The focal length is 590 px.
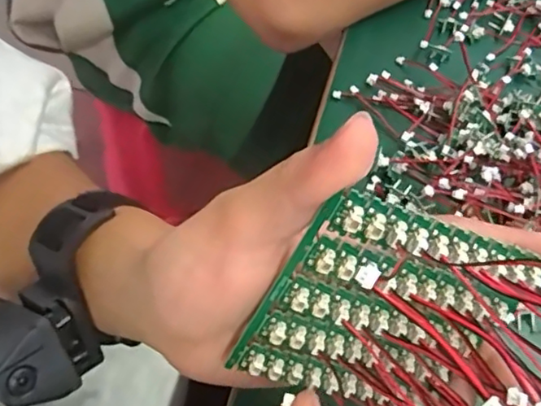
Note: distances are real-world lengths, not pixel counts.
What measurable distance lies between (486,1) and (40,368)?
356mm

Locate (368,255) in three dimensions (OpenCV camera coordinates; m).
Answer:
(0.030, 0.016, 0.181)

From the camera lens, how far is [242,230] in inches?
7.06

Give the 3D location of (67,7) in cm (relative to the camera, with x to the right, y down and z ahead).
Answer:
(-19.5, -18.8, 58.5)

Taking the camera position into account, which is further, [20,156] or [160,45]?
[160,45]

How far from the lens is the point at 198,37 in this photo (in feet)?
1.919

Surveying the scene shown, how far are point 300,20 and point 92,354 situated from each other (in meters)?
0.233

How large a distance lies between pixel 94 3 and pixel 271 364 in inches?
19.11

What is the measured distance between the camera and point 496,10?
393 millimetres

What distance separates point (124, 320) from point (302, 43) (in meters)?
0.231

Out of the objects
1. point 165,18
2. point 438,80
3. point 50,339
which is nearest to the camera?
point 50,339

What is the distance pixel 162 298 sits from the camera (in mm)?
204

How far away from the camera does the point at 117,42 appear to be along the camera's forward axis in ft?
2.055

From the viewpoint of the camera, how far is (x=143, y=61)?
2.031 ft

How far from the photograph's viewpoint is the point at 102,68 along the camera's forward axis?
0.653 m

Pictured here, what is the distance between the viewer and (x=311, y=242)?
178mm

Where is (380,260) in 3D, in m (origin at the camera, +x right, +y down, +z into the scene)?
(0.035, 0.018, 0.183)

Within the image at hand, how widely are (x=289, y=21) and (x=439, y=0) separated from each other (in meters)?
0.112

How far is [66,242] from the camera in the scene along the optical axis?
0.252 meters

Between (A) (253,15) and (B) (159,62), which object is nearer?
(A) (253,15)

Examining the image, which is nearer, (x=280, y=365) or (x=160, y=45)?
(x=280, y=365)

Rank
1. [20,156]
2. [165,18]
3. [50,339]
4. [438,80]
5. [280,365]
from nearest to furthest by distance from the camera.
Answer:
[280,365] → [50,339] → [20,156] → [438,80] → [165,18]

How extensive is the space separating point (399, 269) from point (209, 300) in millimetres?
62
